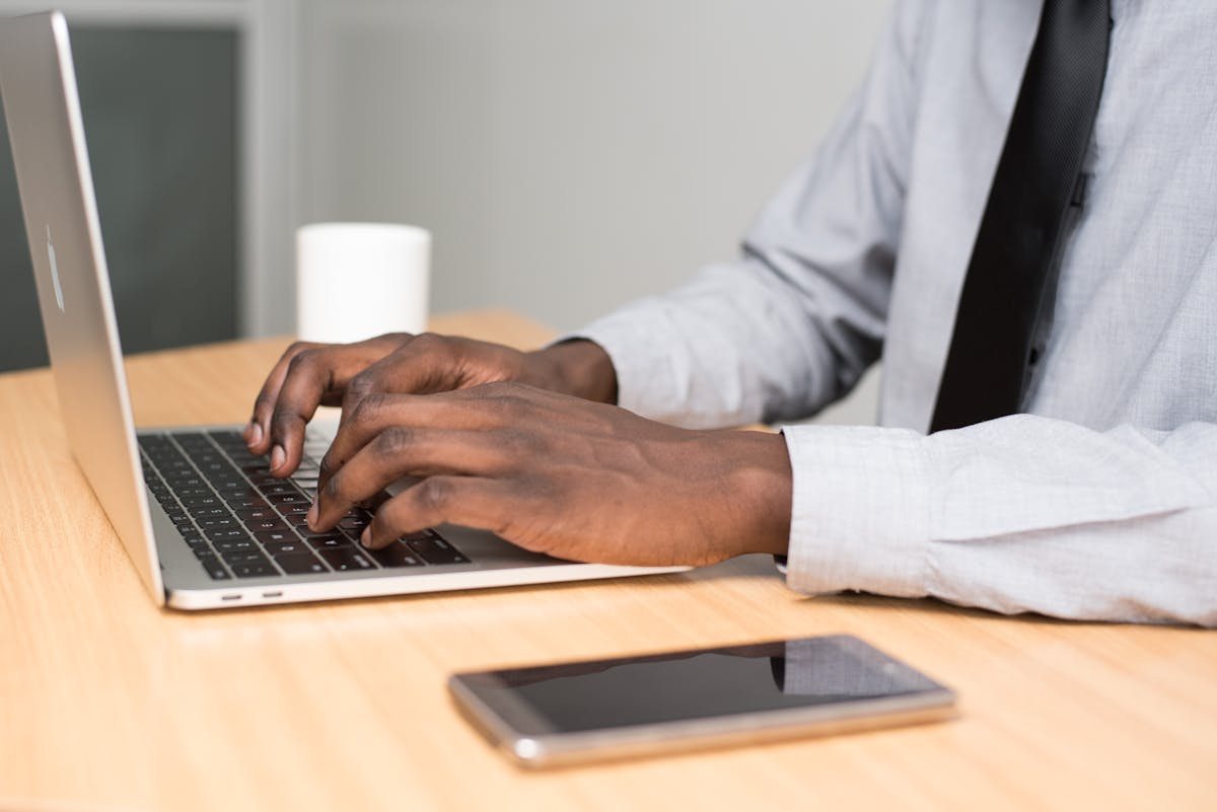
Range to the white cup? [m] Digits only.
1.118

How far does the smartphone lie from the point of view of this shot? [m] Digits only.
0.665

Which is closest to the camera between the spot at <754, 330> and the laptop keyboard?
laptop keyboard

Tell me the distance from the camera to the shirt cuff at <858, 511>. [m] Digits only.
0.780

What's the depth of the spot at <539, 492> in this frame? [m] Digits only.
0.760

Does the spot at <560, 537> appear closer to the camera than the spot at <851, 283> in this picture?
yep

